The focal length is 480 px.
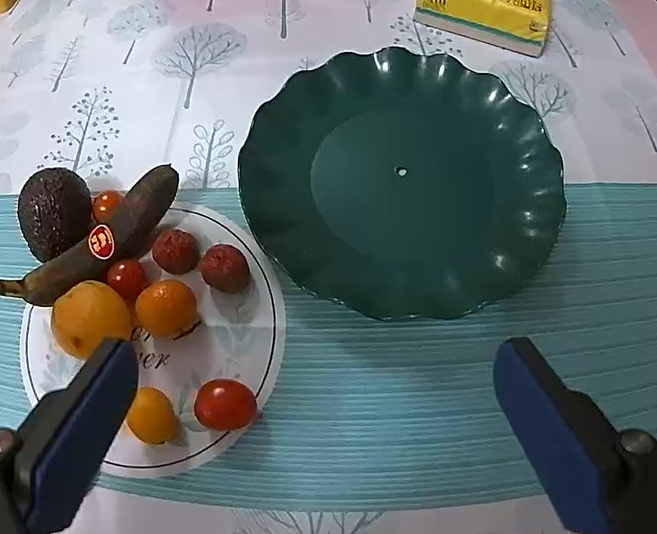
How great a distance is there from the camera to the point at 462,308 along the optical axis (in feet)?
0.910

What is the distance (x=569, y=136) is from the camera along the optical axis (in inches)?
14.29

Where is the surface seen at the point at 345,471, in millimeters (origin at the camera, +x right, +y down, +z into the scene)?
(11, 123, 266)

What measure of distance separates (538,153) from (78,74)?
45.2 centimetres

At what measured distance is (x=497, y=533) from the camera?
9.58 inches

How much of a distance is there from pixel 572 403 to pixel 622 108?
41.3 cm

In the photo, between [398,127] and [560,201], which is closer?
[560,201]

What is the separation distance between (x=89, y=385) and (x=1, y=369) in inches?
11.18

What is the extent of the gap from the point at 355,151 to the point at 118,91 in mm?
244

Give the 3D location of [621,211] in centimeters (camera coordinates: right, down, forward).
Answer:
(23.9, -3.8, 33.0)

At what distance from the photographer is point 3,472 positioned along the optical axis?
0.214 ft

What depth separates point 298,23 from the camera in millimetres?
434

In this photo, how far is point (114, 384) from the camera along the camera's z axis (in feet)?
0.334

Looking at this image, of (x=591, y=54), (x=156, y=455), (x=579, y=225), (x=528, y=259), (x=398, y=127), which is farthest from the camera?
(x=591, y=54)

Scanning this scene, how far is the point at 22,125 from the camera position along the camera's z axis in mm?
394

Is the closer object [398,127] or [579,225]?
[579,225]

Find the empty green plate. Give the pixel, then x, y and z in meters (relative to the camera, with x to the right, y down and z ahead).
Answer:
[531, 171], at (0.153, -0.068, 0.327)

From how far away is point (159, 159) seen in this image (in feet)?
1.202
